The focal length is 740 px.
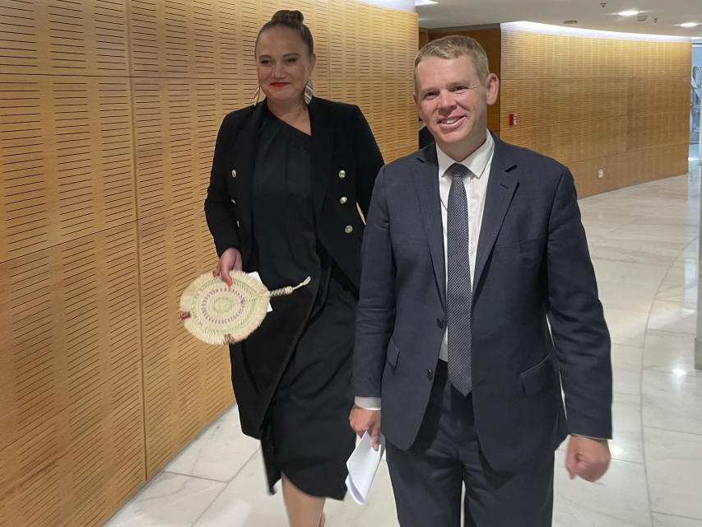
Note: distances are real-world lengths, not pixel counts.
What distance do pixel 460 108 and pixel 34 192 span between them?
63.2 inches

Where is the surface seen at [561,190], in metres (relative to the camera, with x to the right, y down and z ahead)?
(0.47, -0.16, 1.66)

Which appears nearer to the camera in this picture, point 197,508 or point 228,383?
point 197,508

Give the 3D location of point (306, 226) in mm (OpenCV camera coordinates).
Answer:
(-150, -123, 2505)

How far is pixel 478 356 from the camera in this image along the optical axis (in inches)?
66.8

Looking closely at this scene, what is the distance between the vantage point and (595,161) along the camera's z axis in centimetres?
1338

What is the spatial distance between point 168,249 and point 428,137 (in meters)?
4.24

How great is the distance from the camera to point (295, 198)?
249 cm

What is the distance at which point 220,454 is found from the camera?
3783 mm

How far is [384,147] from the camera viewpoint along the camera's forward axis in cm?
678

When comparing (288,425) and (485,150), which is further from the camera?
(288,425)

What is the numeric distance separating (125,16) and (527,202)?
2152 mm

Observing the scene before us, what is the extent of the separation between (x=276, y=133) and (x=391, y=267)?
907mm

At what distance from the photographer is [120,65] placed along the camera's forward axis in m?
3.06

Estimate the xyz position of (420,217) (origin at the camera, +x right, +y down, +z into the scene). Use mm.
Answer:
(163, -107, 1748)

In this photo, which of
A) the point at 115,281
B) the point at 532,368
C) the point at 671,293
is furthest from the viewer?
the point at 671,293

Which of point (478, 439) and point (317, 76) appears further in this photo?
point (317, 76)

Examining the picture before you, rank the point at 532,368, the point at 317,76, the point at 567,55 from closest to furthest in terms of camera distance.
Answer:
the point at 532,368 < the point at 317,76 < the point at 567,55

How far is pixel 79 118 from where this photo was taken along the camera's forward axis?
2.79m

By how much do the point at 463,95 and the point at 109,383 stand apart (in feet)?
6.88

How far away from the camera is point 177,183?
361 cm

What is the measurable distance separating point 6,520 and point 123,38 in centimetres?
189

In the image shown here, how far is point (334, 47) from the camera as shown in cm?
547
